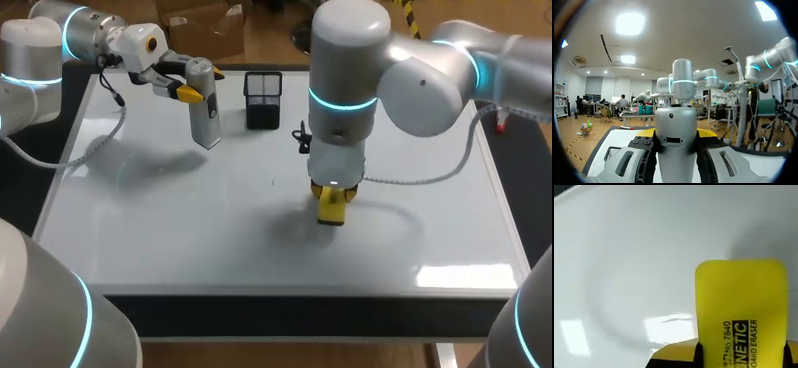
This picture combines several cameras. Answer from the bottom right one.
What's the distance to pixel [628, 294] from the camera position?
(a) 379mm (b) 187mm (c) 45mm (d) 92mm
b
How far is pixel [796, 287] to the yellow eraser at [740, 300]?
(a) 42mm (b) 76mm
b
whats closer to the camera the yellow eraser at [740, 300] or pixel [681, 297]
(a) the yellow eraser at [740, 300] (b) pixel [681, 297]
a
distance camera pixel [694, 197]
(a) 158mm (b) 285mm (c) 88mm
a
